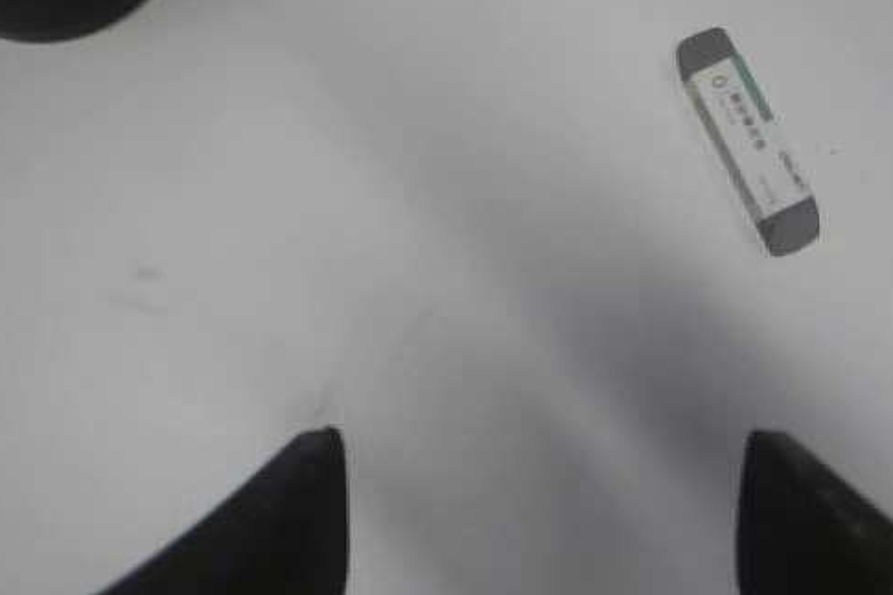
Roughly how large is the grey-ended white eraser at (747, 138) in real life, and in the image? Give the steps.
Real size ≈ 6.6 cm
Opposite edges: (696, 36), (802, 246)
Size in the image = √((802 − 696)² + (246 − 36)²) = 235 px
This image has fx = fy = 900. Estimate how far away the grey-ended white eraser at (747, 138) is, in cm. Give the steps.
Distance = focal length × real size / size in the image = 900 × 6.6 / 235 = 25.3 cm
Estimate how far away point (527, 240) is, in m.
0.249
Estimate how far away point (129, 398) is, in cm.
23.7
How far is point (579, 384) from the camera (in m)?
0.243
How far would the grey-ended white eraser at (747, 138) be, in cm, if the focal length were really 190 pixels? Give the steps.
Distance = focal length × real size / size in the image = 190 × 6.6 / 235 = 5.3 cm
